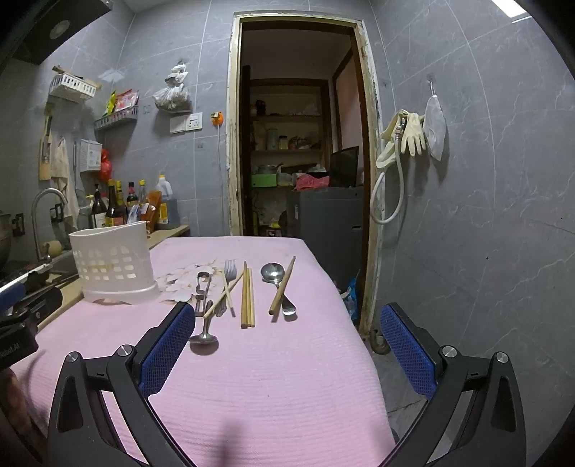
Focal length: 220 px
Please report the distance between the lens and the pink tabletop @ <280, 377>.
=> 18.2 centimeters
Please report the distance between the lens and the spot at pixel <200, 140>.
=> 91.7 centimeters
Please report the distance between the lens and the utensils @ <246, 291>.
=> 35.3 centimeters
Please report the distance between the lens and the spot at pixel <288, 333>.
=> 24.9 centimeters
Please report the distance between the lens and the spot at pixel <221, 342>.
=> 23.2 centimeters
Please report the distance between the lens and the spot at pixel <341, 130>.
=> 190.4 centimeters
